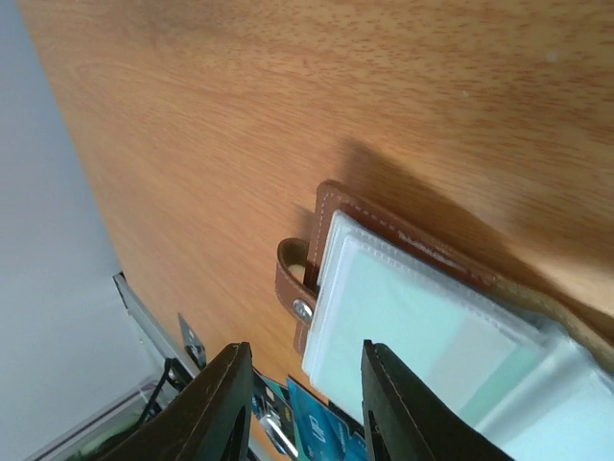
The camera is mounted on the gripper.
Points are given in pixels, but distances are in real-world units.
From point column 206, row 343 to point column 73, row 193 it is 13.6 inches.
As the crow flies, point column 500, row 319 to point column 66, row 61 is 15.2 inches.
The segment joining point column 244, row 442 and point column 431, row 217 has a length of 3.0 inches.
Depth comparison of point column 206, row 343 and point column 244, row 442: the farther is point column 206, row 343.
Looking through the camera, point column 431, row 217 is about 4.3 inches away.
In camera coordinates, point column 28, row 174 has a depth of 19.8 inches.
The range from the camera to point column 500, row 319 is 3.6 inches.
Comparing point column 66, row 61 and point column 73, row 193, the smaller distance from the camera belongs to point column 66, row 61.
